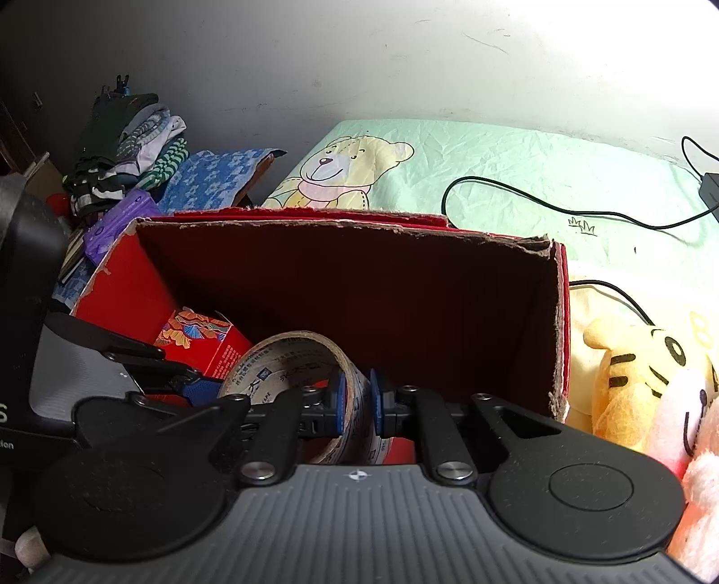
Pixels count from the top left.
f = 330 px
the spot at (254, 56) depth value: 47.4 cm.
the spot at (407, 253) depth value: 15.9 cm.
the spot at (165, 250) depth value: 23.3 cm.
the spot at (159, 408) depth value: 11.1 cm.
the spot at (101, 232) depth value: 43.4 cm.
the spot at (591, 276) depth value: 24.7 cm.
